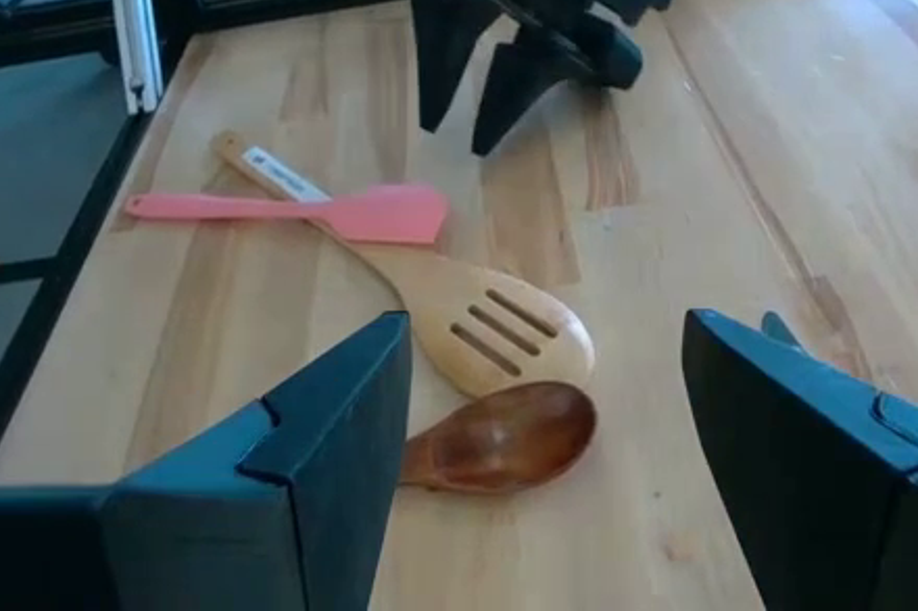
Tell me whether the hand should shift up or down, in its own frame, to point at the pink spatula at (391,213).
The gripper should go down.

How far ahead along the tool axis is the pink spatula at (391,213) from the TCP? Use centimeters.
About 24.2 cm.

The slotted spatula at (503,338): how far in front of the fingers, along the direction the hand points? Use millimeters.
Estimated 170 mm.

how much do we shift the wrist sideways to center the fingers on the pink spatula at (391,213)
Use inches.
2.7 in left, approximately.

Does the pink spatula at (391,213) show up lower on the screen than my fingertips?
No.

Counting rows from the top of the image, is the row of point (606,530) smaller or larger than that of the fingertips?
The row number is larger for point (606,530).

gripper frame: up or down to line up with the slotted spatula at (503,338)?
Shift down.

